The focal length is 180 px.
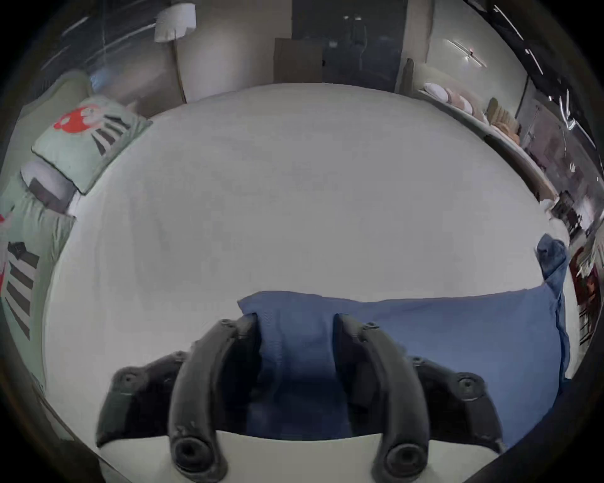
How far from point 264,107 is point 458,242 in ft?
1.577

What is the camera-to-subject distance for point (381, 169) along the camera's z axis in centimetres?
20.5

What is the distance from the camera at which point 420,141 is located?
10.75 inches

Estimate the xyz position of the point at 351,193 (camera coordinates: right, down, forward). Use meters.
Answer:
(0.051, -0.050, 0.181)

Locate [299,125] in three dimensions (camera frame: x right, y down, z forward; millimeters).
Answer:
(-5, -205, 274)

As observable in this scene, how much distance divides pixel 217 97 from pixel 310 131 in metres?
0.599

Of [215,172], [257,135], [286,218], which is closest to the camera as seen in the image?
[286,218]

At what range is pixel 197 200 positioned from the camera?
0.177 metres

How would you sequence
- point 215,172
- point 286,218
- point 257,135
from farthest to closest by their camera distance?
point 257,135 > point 215,172 > point 286,218

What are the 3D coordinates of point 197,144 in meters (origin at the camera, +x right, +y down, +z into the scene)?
(-0.187, -0.174, 0.254)

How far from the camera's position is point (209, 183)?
18.8 cm

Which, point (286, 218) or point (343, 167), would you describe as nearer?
point (286, 218)

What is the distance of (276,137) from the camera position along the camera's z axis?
0.807ft

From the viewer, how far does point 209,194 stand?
18.1cm

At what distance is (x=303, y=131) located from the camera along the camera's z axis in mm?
256

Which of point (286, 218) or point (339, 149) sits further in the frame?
point (339, 149)

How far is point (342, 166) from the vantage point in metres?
0.203

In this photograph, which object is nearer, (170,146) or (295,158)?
(295,158)

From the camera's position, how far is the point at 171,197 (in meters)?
0.181

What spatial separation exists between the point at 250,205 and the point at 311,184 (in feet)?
0.226

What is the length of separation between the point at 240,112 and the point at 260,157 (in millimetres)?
266

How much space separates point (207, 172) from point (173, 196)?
0.054m
